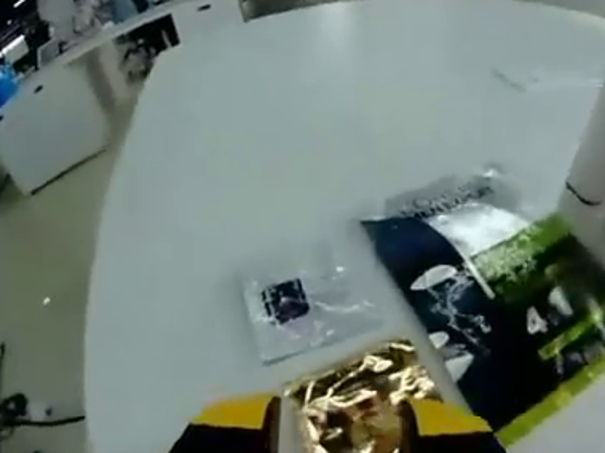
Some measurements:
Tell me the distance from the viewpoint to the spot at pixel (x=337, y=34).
49.2 centimeters
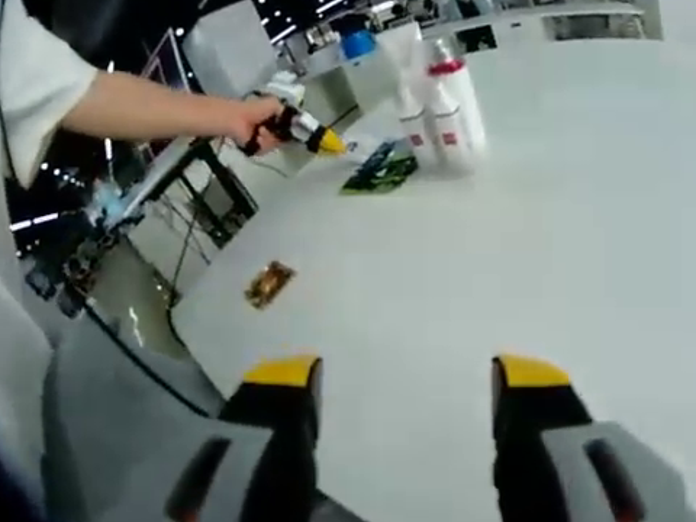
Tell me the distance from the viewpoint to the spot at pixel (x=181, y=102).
35.5 centimeters
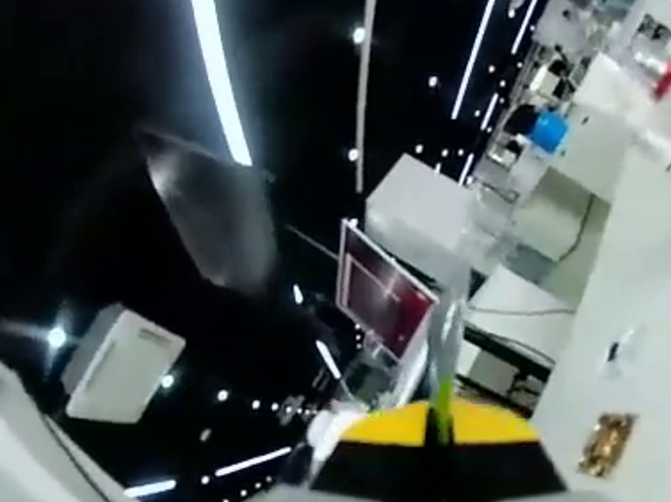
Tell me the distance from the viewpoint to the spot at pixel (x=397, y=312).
73.1 centimeters
